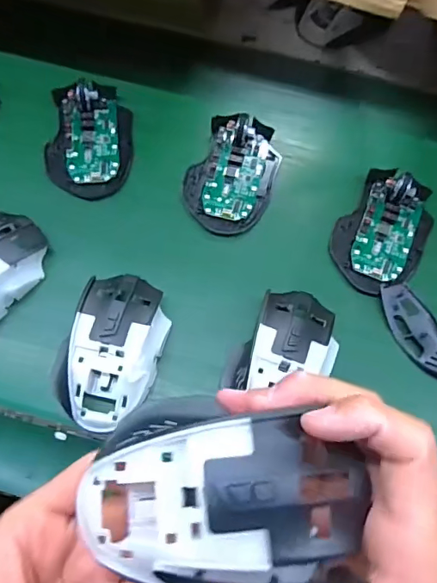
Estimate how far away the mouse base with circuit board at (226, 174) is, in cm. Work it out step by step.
Edge pixels: (259, 121), (206, 231)
True size ≈ 10.6 cm
Size in the image = √((259 − 206)² + (231 − 121)²) = 122 px
Focal length ≈ 480 px
Depth = focal length × true size / size in the image = 480 × 10.6 / 122 = 41.7 cm
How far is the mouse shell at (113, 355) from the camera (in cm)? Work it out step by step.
Edge pixels: (137, 276), (88, 433)
True size ≈ 12.0 cm
Size in the image = √((137 − 88)² + (433 − 276)²) = 164 px
Depth = focal length × true size / size in the image = 480 × 12.0 / 164 = 35.1 cm
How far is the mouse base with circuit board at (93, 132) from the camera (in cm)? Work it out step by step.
Edge pixels: (86, 79), (86, 200)
True size ≈ 10.7 cm
Size in the image = 200 − 79 = 121 px
Depth = focal length × true size / size in the image = 480 × 10.7 / 121 = 42.4 cm
